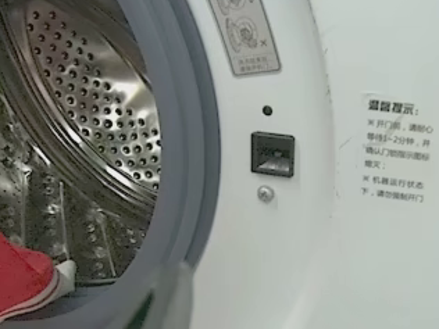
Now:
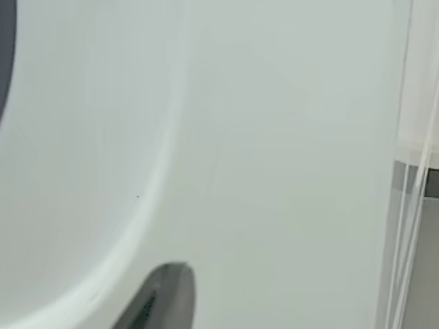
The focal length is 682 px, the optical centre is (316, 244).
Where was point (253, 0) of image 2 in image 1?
[371, 227]
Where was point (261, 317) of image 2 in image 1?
out of view
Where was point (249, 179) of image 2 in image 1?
[357, 328]
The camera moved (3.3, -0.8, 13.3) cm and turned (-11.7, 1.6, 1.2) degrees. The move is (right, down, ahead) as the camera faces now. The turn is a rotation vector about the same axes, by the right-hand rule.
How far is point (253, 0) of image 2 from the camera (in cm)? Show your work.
Match in image 1: (371, 227)
Lens distortion: small
With the camera's turn undone = (371, 227) rotated by (11.7, -1.6, -1.2) degrees = (351, 84)
Parallax in x = 351 - 253 = 98 px
Pixels from centre = 351 - 316 = 35 px
Depth = (focal length * move right - pixels from centre * move ahead) / parallax = (682 * 3.3 - 35 * 13.3) / 98 = (2250.6 - 465.5) / 98 = 1785.1 / 98 = 18.2 cm
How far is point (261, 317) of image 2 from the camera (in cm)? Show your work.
Match in image 1: out of view, so can't triangulate
Depth ≈ 25.9 cm
